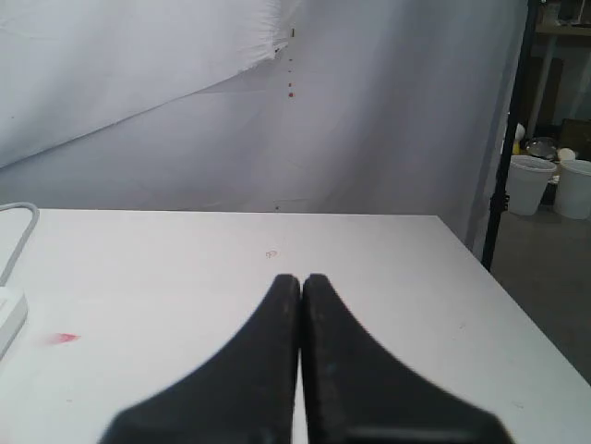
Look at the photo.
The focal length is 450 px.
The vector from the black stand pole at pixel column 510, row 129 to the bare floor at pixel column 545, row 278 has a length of 1255 mm.
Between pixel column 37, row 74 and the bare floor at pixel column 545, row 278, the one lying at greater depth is the bare floor at pixel column 545, row 278.
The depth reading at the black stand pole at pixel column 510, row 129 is 874 mm.
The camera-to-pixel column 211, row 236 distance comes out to 635 mm.
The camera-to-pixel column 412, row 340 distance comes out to 453 mm.
